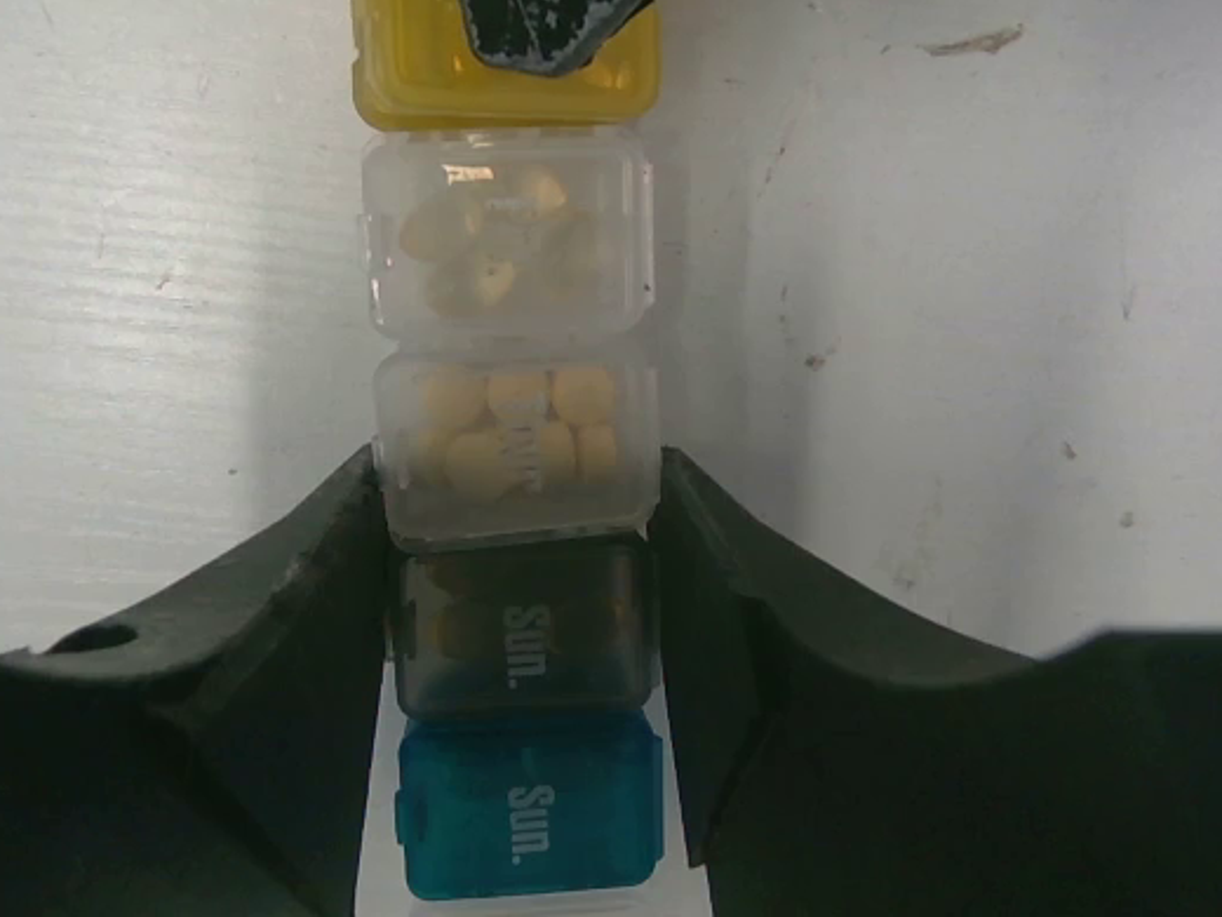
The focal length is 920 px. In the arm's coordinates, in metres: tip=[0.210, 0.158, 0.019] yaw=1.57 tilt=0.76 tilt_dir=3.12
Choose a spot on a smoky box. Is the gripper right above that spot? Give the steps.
Smoky box: at (520, 640)
Where the gripper would land: (526, 467)
Gap right in the picture ≈ -0.001 m
Gap up in the picture ≈ -0.020 m
Picture right, in the arm's axes = (cos(yaw), sin(yaw)) = (cos(1.57), sin(1.57)) = (0.001, 1.000)
Picture up, in the arm's axes = (-sin(yaw), cos(yaw)) = (-1.000, 0.001)
Move = gap right · picture right + gap up · picture up = -0.001 · (0.001, 1.000) + (-0.020) · (-1.000, 0.001) = (0.020, -0.001) m
Target = tip + move = (0.210, 0.158) + (0.020, -0.001) = (0.230, 0.157) m
Length of the move = √(0.020² + (-0.001)²) = 0.02002 m
Lined up (within 0.02 m)? 0.02002 ≥ 0.02, so no
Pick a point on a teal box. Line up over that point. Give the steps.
Teal box: at (532, 824)
Where the gripper would land: (526, 467)
Gap right in the picture ≈ 0.001 m
Gap up in the picture ≈ -0.048 m
Picture right, in the arm's axes = (cos(yaw), sin(yaw)) = (cos(1.57), sin(1.57)) = (0.001, 1.000)
Picture up, in the arm's axes = (-sin(yaw), cos(yaw)) = (-1.000, 0.001)
Move = gap right · picture right + gap up · picture up = 0.001 · (0.001, 1.000) + (-0.048) · (-1.000, 0.001) = (0.048, 0.001) m
Target = tip + move = (0.210, 0.158) + (0.048, 0.001) = (0.258, 0.159) m
Length of the move = √(0.048² + 0.001²) = 0.048 m
Lined up before the move (within 0.02 m)? 0.048 ≥ 0.02, so no
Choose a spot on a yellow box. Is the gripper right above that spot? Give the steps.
Yellow box: at (395, 67)
Where the gripper would land: (526, 467)
Gap right in the picture ≈ -0.018 m
Gap up in the picture ≈ 0.059 m
Picture right, in the arm's axes = (cos(yaw), sin(yaw)) = (cos(1.57), sin(1.57)) = (0.001, 1.000)
Picture up, in the arm's axes = (-sin(yaw), cos(yaw)) = (-1.000, 0.001)
Move = gap right · picture right + gap up · picture up = -0.018 · (0.001, 1.000) + 0.059 · (-1.000, 0.001) = (-0.059, -0.018) m
Target = tip + move = (0.210, 0.158) + (-0.059, -0.018) = (0.151, 0.140) m
Length of the move = √((-0.059)² + (-0.018)²) = 0.062 m
Lined up (within 0.02 m)? 0.062 ≥ 0.02, so no
